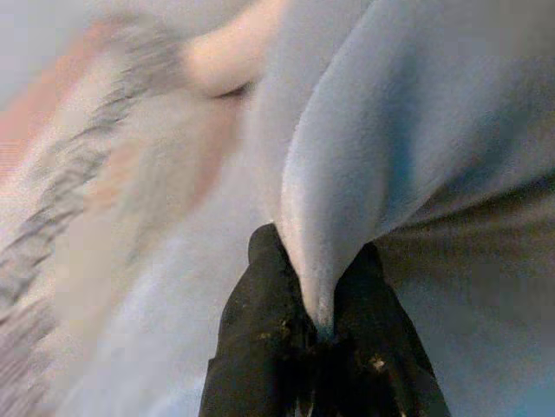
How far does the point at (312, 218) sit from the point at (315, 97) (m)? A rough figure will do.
0.02
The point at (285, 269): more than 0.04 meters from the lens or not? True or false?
True.
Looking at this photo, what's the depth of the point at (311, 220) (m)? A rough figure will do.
0.06
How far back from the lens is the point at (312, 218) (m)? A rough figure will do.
0.06
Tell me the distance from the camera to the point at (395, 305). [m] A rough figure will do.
0.06
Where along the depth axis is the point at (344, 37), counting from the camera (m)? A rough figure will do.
0.06
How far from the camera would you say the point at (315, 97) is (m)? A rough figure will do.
0.06
